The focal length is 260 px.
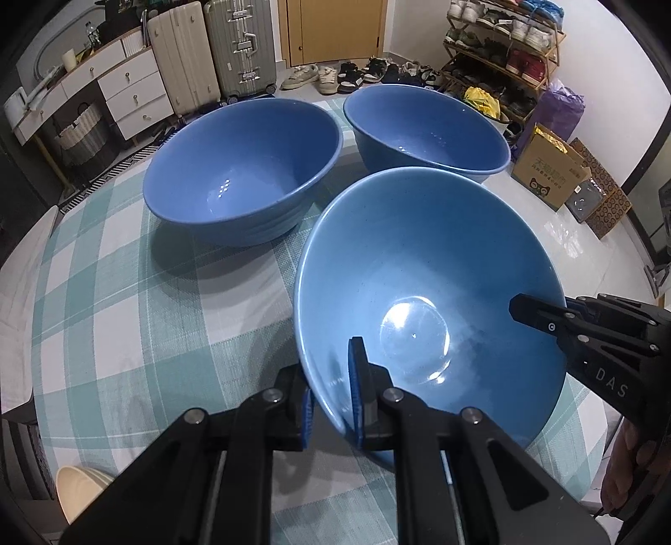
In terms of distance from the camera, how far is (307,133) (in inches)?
8.40

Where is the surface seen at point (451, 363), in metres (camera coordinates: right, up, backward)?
(0.088, -0.063, -0.170)

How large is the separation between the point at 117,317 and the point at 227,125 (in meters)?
0.23

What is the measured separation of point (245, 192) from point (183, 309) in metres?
0.13

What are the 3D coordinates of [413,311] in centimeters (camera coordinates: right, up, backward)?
(6.2, -2.5, -18.9)

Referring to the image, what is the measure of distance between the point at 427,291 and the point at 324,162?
13.1 cm

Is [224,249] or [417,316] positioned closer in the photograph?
[417,316]

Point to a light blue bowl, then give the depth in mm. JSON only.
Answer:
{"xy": [419, 260], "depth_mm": 183}

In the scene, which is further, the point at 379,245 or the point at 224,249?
the point at 224,249

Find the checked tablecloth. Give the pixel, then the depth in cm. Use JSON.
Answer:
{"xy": [125, 293], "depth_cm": 20.6}

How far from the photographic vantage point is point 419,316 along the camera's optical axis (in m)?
0.19

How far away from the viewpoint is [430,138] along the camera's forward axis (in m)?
0.27

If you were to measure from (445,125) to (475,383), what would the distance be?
281 millimetres

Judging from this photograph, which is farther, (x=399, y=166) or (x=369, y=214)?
(x=399, y=166)

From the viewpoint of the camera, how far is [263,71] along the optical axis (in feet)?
3.62

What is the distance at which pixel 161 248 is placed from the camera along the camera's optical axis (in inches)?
9.07

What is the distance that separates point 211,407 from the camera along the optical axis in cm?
16.7

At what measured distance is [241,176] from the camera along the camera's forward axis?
0.808 feet

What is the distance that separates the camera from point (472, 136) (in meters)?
0.23
